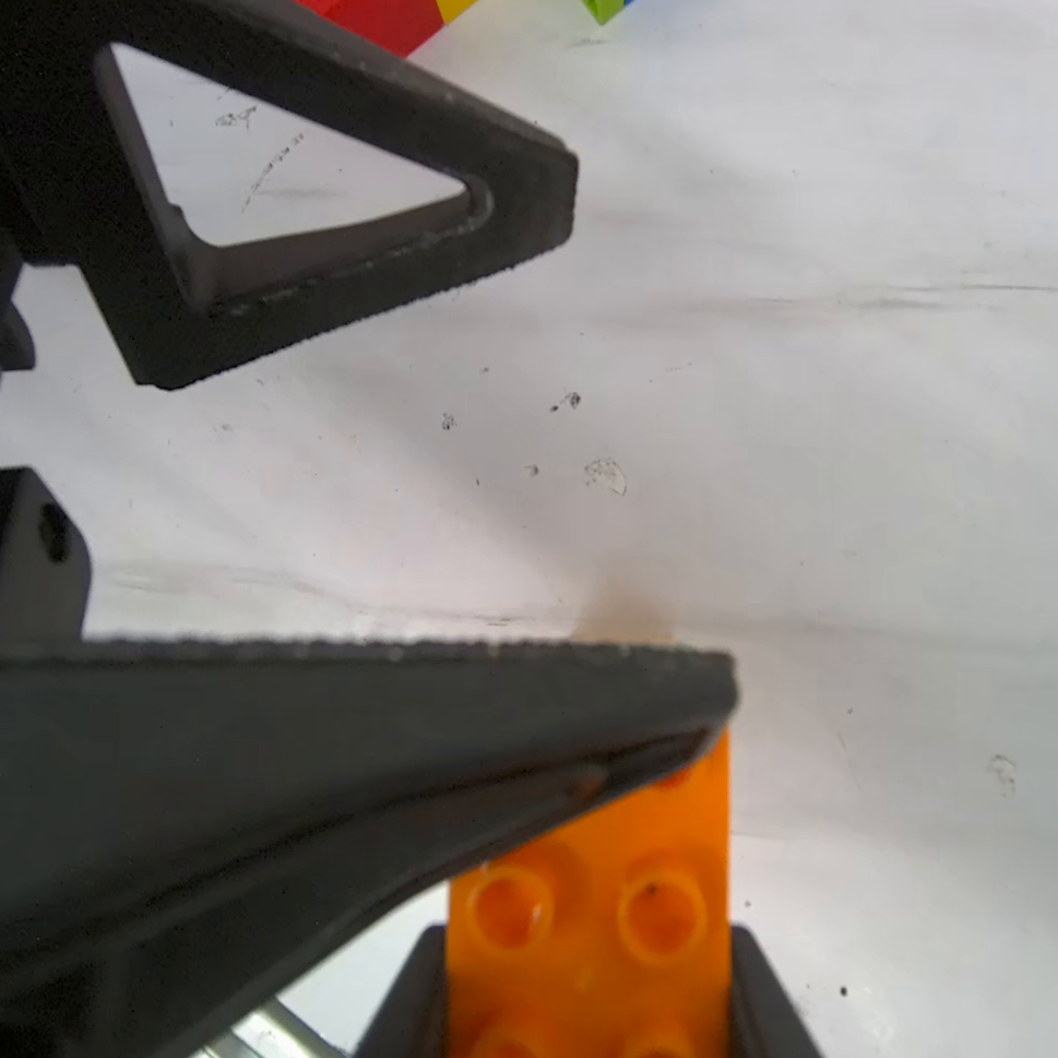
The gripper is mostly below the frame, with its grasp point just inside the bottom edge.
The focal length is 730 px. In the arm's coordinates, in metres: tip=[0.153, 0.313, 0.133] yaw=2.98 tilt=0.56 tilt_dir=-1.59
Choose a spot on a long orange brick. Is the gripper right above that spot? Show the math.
Long orange brick: pixel (587, 1026)
Spot straight below the gripper: (588, 984)
Offset right in the picture ≈ 0.001 m
Offset up in the picture ≈ 0.004 m
Picture right, in the arm's axes = (cos(yaw), sin(yaw)) = (cos(2.98), sin(2.98)) = (-0.987, 0.161)
Picture up, in the arm's axes = (-sin(yaw), cos(yaw)) = (-0.161, -0.987)
Move = offset right × picture right + offset up × picture up = 0.001 × (-0.987, 0.161) + 0.004 × (-0.161, -0.987) = (-0.002, -0.004) m
Target = tip + move = (0.153, 0.313) + (-0.002, -0.004) = (0.151, 0.309) m
Length of the move = √((-0.002)² + (-0.004)²) = 0.004 m
Lined up (within 0.02 m)? 0.004 < 0.02, so yes
